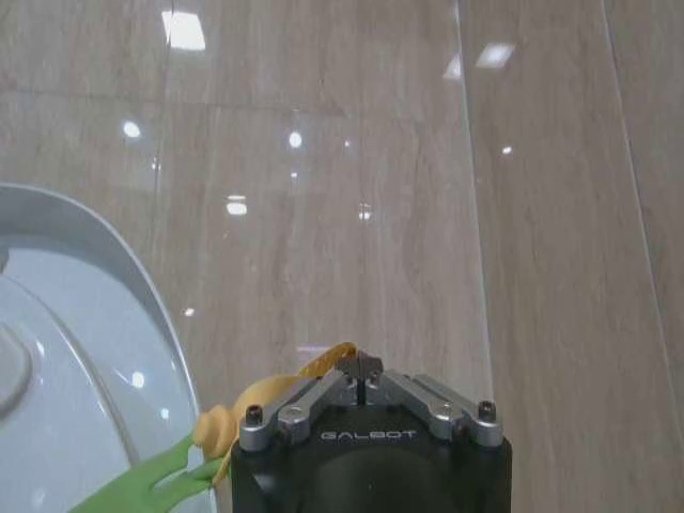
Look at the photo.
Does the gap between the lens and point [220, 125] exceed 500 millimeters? Yes
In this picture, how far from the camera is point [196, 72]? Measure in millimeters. 807 millimeters
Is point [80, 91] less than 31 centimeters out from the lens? No
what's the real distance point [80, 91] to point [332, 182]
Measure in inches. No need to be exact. 23 inches
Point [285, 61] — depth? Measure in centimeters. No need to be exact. 84 centimeters
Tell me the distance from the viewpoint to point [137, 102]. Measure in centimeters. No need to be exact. 78 centimeters
